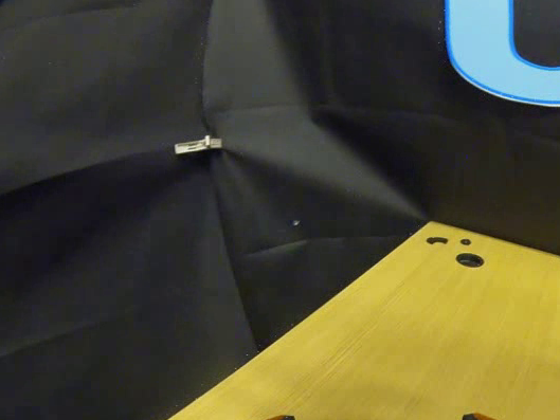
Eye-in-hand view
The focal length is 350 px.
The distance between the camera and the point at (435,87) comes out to fifty-four centimetres.
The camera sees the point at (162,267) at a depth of sixty-seven centimetres.
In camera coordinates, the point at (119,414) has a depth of fifty-nine centimetres.
